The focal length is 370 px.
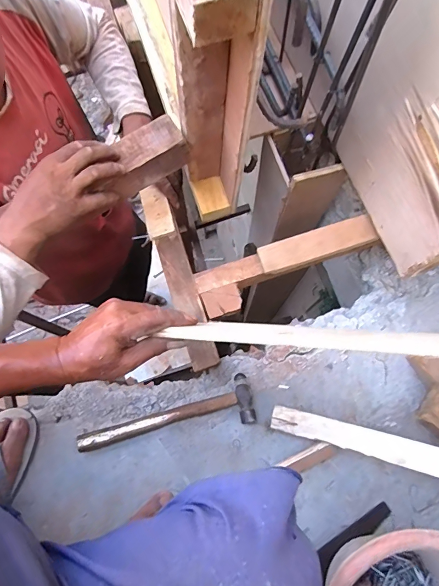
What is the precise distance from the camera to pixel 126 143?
53.7 cm

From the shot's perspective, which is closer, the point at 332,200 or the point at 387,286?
the point at 387,286

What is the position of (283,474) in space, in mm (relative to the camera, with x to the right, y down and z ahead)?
(53, 150, 310)

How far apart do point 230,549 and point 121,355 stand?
0.209m

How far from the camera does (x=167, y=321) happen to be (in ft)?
1.335

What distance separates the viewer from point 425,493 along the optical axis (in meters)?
0.580

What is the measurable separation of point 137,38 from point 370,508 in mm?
971

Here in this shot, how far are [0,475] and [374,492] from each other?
0.577 m

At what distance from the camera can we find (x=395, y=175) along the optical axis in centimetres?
52.4

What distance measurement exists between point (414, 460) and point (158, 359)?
1211 mm

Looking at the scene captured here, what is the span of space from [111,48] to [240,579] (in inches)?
31.84

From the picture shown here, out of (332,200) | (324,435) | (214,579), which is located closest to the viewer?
(214,579)

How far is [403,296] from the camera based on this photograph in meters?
0.682

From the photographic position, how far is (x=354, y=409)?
61.6cm

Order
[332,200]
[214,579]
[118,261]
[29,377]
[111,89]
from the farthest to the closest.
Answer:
[118,261] → [332,200] → [111,89] → [29,377] → [214,579]

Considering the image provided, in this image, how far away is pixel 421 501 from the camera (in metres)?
0.575

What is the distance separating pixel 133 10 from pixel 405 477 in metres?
0.991

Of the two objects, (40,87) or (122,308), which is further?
(40,87)

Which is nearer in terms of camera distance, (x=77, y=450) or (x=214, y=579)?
(x=214, y=579)

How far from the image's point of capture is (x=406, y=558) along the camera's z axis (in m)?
0.534

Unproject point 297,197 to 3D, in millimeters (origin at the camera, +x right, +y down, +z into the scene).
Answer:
(151, -186, 727)

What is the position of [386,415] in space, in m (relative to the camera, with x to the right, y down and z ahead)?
(0.275, 0.203, 0.617)

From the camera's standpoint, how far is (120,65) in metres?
0.688
